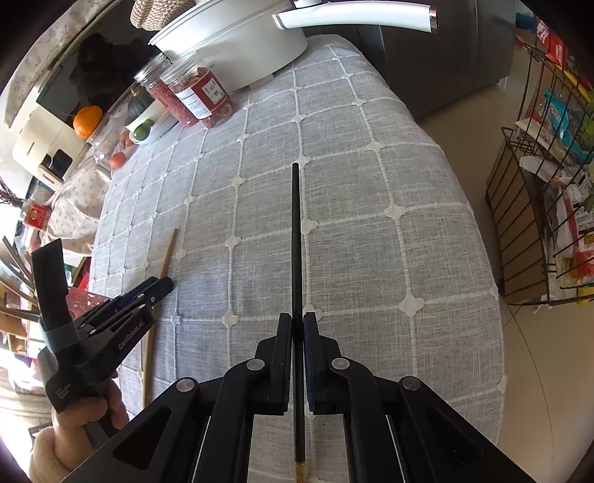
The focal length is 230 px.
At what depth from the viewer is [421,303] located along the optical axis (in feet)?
0.437

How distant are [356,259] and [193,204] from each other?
194 mm

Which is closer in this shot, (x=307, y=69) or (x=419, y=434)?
(x=419, y=434)

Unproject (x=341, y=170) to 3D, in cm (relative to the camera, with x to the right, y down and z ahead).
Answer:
(3.7, -7.9, 18.5)

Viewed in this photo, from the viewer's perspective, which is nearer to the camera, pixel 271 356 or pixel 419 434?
pixel 419 434

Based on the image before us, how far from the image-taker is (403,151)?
0.168 metres

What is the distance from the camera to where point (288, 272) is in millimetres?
176

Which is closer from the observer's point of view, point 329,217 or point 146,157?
point 329,217

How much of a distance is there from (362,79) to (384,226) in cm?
20.3

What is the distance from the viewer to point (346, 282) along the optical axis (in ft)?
0.517

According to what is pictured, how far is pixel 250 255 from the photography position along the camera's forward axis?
19.3 centimetres

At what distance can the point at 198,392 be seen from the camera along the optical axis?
65 millimetres

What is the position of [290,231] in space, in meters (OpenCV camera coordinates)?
(-0.007, -0.024, 0.186)

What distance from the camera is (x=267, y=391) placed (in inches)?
2.72

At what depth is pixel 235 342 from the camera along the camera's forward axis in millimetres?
175

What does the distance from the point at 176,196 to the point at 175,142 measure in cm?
13.7

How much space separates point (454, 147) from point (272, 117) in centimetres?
49.7
